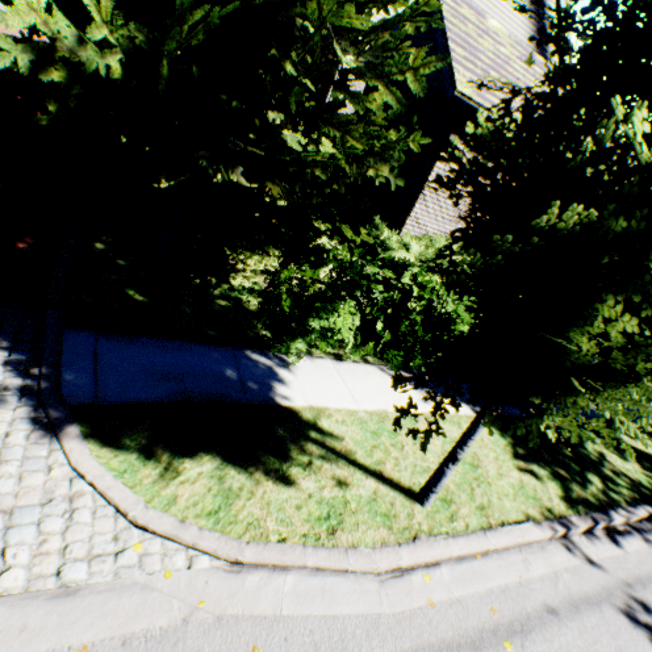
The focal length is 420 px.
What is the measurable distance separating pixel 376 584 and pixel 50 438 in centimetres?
325

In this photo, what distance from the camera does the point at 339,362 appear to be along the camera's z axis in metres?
6.98

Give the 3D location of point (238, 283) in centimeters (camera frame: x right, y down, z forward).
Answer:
(-159, -79, 767)

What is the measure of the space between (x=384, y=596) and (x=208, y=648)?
1642mm

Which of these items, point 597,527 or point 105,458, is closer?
point 105,458

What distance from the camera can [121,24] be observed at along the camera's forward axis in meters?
4.31

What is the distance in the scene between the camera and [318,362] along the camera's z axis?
671 centimetres

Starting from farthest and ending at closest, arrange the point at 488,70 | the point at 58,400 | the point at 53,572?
the point at 488,70, the point at 58,400, the point at 53,572

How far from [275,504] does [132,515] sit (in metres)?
1.27

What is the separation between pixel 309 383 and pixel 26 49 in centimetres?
473

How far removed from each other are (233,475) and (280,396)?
148cm

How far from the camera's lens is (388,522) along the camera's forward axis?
455 cm

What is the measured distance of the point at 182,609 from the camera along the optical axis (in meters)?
3.20

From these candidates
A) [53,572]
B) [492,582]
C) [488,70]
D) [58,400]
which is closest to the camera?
[53,572]

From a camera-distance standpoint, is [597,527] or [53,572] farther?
[597,527]

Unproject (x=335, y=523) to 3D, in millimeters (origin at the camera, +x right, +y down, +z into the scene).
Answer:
(101, 1945, 4263)

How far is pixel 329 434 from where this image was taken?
5347mm

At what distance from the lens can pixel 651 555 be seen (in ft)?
20.2

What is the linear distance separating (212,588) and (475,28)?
12618 millimetres

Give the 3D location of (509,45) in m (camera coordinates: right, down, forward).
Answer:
(5.04, -7.71, 11.08)

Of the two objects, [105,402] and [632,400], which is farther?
[105,402]

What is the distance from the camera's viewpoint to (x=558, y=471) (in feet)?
22.5

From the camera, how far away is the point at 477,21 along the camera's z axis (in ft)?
34.1
